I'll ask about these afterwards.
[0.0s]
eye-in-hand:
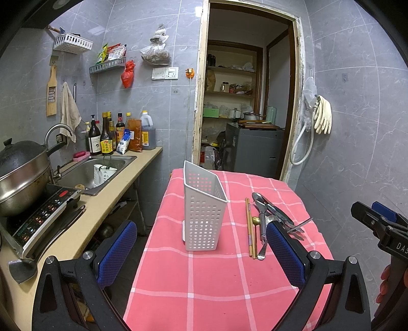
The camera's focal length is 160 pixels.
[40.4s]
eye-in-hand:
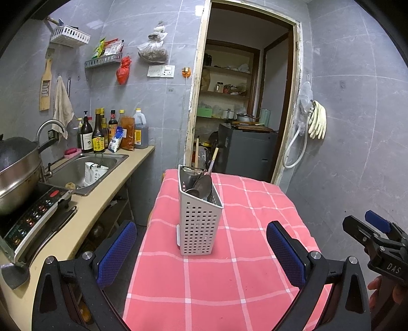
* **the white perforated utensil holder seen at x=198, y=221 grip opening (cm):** 7.2
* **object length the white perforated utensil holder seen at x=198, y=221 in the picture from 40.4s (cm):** 19.2
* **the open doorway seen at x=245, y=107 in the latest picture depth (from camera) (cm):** 207.5
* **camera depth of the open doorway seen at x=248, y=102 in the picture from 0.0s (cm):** 208.0
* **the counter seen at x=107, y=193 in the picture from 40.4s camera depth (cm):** 46.3
